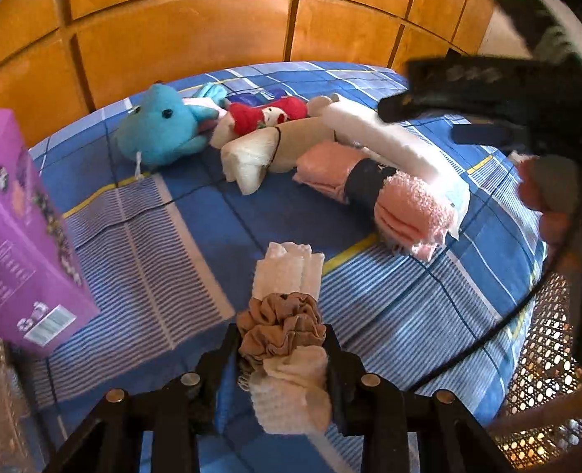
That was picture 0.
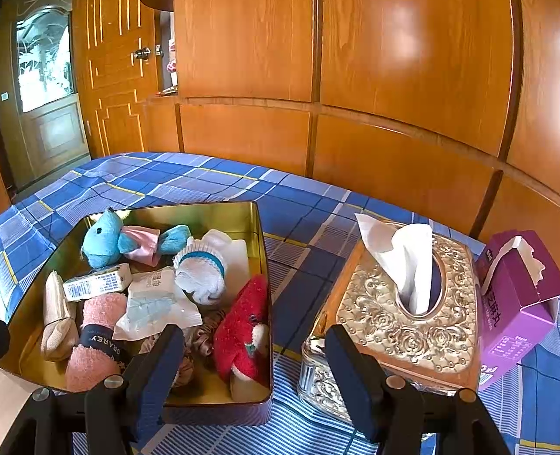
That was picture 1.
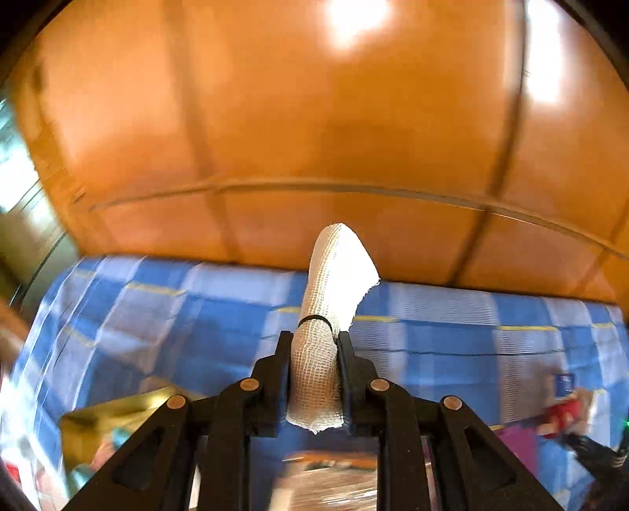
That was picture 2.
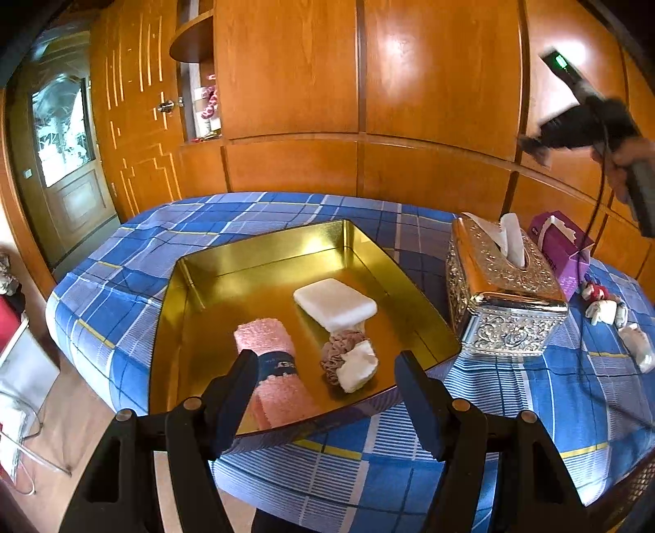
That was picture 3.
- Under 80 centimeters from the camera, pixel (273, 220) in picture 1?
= Yes.
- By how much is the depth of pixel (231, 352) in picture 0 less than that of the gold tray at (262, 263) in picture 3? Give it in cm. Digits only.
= 29.4
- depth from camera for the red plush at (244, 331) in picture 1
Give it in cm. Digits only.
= 18.8
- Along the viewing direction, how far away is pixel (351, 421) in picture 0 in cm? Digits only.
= 5.8
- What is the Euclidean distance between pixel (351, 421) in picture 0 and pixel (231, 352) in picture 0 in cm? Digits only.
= 5.2
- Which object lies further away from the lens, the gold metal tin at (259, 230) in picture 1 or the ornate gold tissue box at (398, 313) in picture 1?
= gold metal tin
